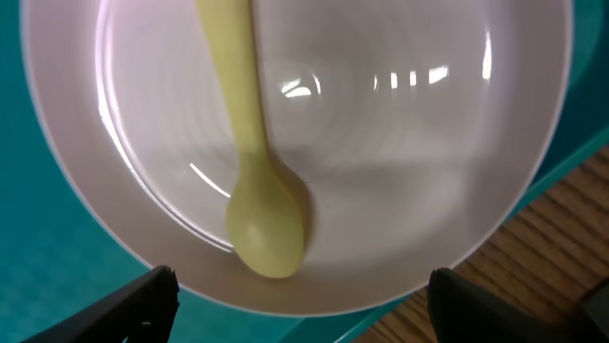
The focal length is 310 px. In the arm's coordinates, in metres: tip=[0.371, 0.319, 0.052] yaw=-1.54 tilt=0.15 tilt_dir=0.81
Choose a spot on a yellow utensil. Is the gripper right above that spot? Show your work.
Yellow utensil: at (263, 210)
Going straight down, the gripper lands at: (312, 213)
Offset right in the picture ≈ -0.022 m
Offset up in the picture ≈ 0.004 m
Picture right, in the arm's axes = (cos(yaw), sin(yaw)) = (cos(-1.54), sin(-1.54)) = (0.031, -1.000)
Picture up, in the arm's axes = (-sin(yaw), cos(yaw)) = (1.000, 0.031)
Move = offset right × picture right + offset up × picture up = -0.022 × (0.031, -1.000) + 0.004 × (1.000, 0.031) = (0.003, 0.022) m
Target = tip + move = (0.371, 0.319) + (0.003, 0.022) = (0.374, 0.341) m
Distance to move = √(0.003² + 0.022²) = 0.022 m
Lined up (within 0.02 m)? 0.022 ≥ 0.02, so no
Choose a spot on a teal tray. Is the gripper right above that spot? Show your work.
Teal tray: at (67, 265)
Going straight down, the gripper lands at: (312, 213)
Offset right in the picture ≈ -0.140 m
Offset up in the picture ≈ -0.045 m
Picture right, in the arm's axes = (cos(yaw), sin(yaw)) = (cos(-1.54), sin(-1.54)) = (0.031, -1.000)
Picture up, in the arm's axes = (-sin(yaw), cos(yaw)) = (1.000, 0.031)
Move = offset right × picture right + offset up × picture up = -0.140 × (0.031, -1.000) + (-0.045) × (1.000, 0.031) = (-0.049, 0.139) m
Target = tip + move = (0.371, 0.319) + (-0.049, 0.139) = (0.322, 0.458) m
Distance to move = √((-0.049)² + 0.139²) = 0.147 m
Lined up (within 0.02 m)? 0.147 ≥ 0.02, so no
